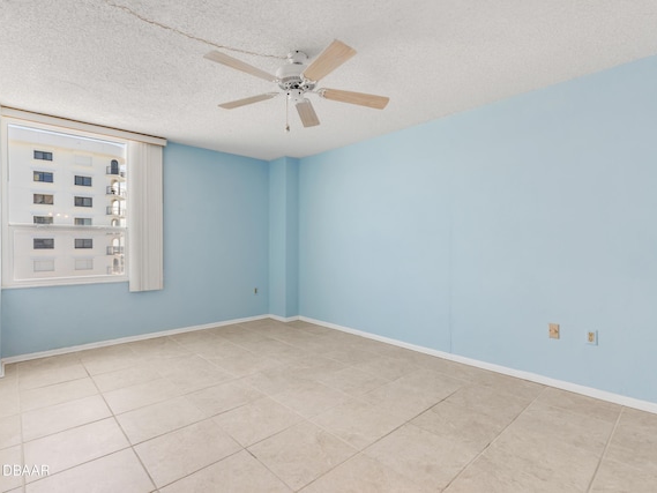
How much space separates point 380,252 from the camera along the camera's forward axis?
4291 millimetres

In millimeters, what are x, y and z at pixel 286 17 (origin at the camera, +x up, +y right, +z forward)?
(1355, -246, 1995)

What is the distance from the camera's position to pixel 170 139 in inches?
173

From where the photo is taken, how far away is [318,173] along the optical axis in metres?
5.12

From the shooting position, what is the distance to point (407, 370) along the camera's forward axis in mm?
3292

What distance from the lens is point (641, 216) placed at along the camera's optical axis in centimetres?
254

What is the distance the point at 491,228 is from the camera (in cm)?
331

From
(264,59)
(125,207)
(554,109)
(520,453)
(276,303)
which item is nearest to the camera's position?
(520,453)

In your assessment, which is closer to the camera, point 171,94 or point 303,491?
point 303,491

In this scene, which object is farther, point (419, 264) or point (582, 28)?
point (419, 264)

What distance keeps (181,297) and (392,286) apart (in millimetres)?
2858

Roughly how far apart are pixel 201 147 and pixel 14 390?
3377mm

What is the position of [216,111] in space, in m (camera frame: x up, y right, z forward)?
(1.37, -1.13, 3.40)

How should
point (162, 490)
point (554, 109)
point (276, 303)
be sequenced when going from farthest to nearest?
point (276, 303) > point (554, 109) > point (162, 490)

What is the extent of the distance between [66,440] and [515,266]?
368 centimetres

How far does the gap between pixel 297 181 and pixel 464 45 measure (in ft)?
11.4

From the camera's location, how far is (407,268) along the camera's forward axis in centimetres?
400

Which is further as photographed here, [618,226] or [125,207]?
[125,207]

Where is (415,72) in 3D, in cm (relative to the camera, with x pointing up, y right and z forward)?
(137, 68, 265)

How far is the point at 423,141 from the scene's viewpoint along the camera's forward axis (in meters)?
3.85

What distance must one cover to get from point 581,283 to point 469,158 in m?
1.52

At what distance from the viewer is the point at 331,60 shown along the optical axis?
6.17ft

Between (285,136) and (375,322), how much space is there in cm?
264
